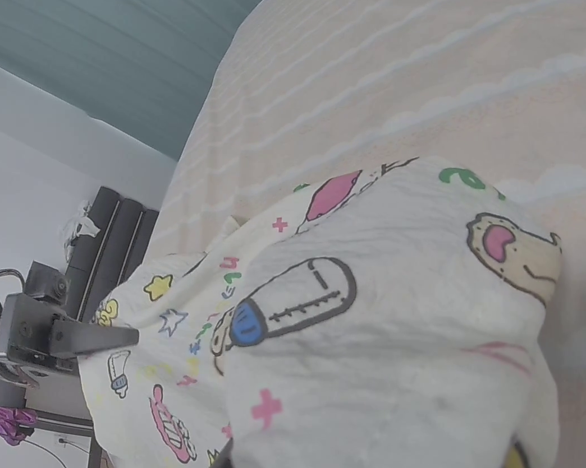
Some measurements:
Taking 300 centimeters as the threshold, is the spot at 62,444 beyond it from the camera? No
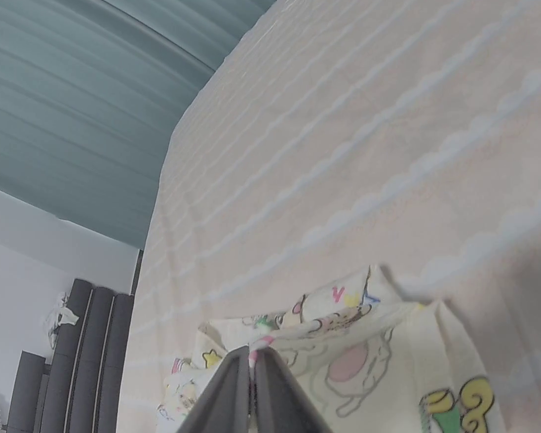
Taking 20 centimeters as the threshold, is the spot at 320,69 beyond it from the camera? Yes
